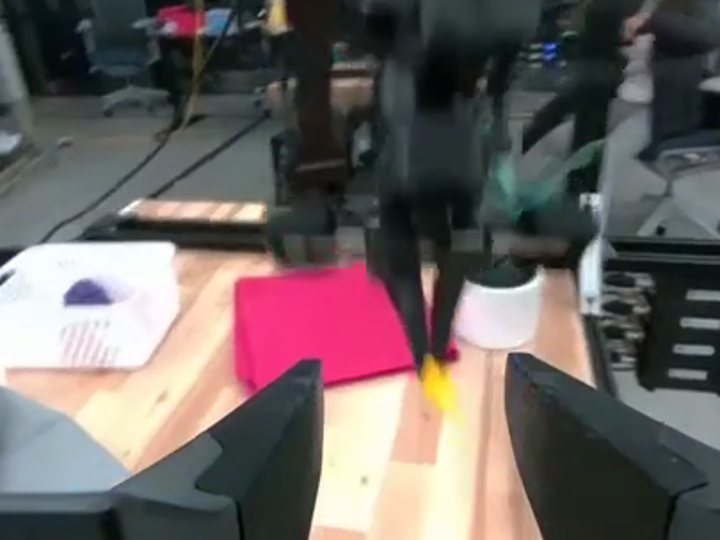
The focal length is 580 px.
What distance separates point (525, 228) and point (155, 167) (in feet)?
13.277

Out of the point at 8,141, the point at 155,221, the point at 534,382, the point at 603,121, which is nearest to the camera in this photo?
the point at 534,382

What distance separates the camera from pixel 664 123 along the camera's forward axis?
7.352ft

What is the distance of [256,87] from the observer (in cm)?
514.8

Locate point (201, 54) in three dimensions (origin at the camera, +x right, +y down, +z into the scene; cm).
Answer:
(-120.4, -164.0, 438.9)

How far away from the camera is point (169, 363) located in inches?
24.72

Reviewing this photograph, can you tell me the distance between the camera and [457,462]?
1.587 ft

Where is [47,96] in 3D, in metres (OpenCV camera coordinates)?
(-3.013, -1.667, 5.522)

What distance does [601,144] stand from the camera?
0.678 m

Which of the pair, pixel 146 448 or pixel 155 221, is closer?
pixel 146 448

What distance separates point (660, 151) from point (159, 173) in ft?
9.898

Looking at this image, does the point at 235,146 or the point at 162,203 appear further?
the point at 235,146

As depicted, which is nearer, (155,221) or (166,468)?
(166,468)

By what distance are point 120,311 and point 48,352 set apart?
110 mm

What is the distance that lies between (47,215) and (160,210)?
2741 millimetres

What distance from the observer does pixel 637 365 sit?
80.7 cm

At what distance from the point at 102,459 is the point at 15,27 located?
5729 millimetres

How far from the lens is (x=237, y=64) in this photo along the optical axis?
16.031ft

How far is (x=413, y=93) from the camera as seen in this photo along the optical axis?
12.60 inches

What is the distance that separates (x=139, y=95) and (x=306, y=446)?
19.404 feet

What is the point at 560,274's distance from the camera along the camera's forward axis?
75.5cm

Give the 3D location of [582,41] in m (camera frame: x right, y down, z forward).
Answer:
(0.245, -0.252, 0.638)

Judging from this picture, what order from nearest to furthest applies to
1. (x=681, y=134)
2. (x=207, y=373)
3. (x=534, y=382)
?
(x=534, y=382)
(x=207, y=373)
(x=681, y=134)
